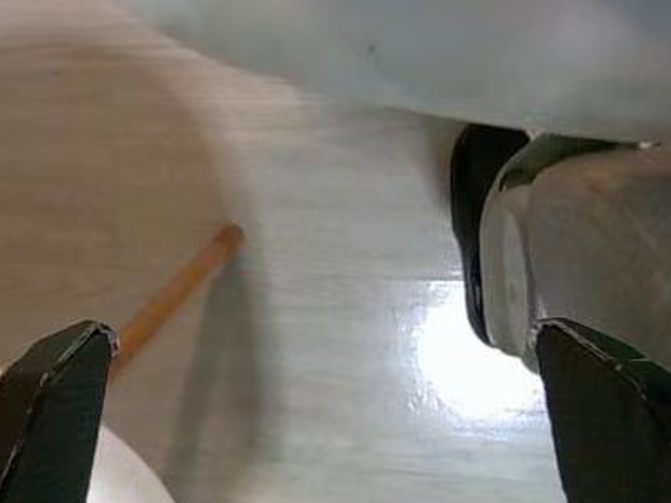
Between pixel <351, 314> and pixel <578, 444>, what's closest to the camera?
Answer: pixel <578, 444>
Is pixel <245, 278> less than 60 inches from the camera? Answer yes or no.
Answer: yes
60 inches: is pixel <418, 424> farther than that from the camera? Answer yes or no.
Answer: no
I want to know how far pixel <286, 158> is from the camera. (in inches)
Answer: approximately 25.0 inches
